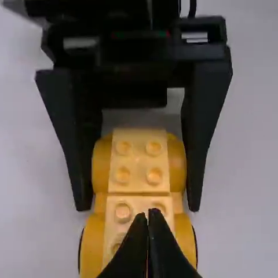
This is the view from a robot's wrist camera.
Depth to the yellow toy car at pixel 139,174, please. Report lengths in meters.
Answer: 0.117 metres
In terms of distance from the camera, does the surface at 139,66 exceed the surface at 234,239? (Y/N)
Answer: N
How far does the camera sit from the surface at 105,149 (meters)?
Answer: 0.127 metres
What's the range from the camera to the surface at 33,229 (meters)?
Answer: 0.142 metres
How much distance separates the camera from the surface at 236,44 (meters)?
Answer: 0.239 metres
